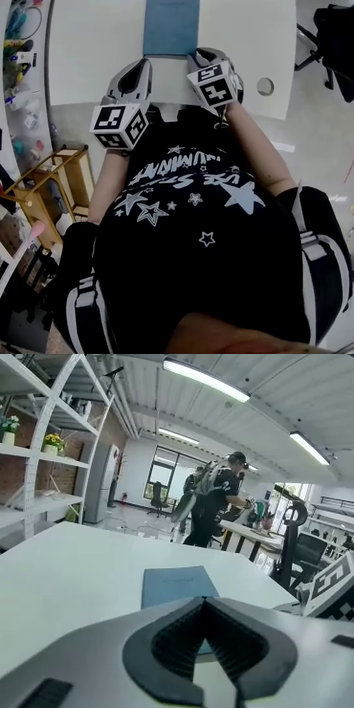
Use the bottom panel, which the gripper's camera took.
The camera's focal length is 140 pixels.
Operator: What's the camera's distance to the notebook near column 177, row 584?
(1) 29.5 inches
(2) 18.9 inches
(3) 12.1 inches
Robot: (3) 12.1 inches
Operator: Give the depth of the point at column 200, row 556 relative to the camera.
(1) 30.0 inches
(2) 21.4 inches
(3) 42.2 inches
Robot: (2) 21.4 inches
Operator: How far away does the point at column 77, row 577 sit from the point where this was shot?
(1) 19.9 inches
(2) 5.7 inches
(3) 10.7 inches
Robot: (3) 10.7 inches
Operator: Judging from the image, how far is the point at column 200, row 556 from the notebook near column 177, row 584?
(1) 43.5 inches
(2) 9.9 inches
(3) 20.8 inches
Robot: (2) 9.9 inches
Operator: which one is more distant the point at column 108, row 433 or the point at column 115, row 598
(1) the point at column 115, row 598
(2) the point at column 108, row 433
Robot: (2) the point at column 108, row 433
